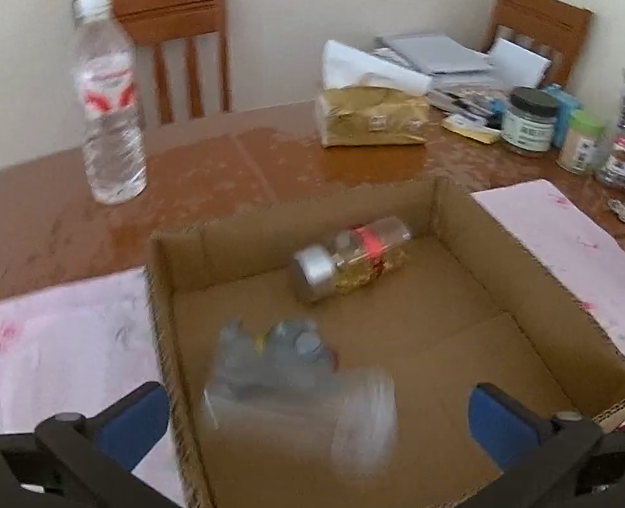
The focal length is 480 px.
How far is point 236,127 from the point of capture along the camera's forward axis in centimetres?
61.7

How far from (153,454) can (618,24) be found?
136.4cm

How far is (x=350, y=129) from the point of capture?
1.835 ft

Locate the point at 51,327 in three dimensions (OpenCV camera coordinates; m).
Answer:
(-0.208, 0.056, 0.339)

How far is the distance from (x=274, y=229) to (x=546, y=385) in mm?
227

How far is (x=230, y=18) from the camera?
114.1 centimetres

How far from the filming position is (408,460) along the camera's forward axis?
25.7 centimetres

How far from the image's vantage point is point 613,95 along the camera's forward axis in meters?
1.060

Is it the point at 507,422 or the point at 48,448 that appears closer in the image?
the point at 48,448

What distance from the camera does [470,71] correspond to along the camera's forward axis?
1.155 meters

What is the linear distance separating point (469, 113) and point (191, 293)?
486mm

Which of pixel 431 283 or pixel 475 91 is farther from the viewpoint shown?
pixel 475 91

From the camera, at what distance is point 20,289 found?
379 millimetres

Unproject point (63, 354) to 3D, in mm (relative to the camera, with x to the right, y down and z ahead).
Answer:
(-187, 74, 320)

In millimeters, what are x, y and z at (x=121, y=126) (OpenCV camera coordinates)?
(-189, -127, 439)

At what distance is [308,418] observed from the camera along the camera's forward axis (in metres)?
0.266

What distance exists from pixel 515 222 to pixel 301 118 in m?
0.323

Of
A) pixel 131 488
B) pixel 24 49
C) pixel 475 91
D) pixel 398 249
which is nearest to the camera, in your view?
pixel 131 488

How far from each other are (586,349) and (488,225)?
124mm

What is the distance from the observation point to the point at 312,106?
674 mm

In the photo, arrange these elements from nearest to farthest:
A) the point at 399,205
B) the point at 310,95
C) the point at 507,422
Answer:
the point at 507,422, the point at 399,205, the point at 310,95

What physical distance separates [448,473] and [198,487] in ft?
0.480

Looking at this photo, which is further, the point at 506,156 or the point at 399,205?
the point at 506,156
